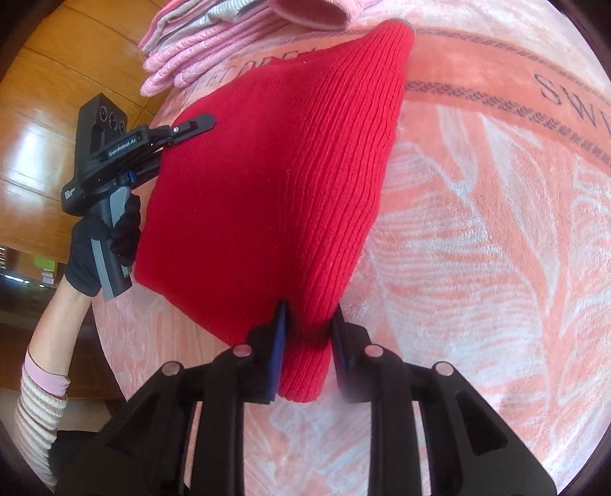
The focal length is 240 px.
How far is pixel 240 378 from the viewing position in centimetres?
6.6

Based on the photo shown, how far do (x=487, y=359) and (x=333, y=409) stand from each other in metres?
0.09

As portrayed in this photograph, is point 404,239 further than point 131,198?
No

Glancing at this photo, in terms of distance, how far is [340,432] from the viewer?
0.364 ft

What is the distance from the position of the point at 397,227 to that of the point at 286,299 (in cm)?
7.2

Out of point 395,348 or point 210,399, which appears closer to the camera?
point 210,399

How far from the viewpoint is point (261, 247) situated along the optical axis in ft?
0.44

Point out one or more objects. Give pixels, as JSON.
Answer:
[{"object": "red knit sweater", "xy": [267, 183]}]

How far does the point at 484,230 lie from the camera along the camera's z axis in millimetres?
99

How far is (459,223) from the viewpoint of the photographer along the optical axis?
0.350 feet

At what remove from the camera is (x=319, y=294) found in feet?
0.34

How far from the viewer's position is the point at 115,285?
182mm

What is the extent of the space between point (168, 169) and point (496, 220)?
0.26 metres

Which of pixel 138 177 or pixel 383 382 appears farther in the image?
pixel 138 177

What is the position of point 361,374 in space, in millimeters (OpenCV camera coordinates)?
(19, 42, 71)

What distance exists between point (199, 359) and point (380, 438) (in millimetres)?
181

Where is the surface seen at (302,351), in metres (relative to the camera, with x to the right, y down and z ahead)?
(-0.002, 0.050, 0.109)

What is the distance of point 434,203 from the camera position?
11.6 centimetres
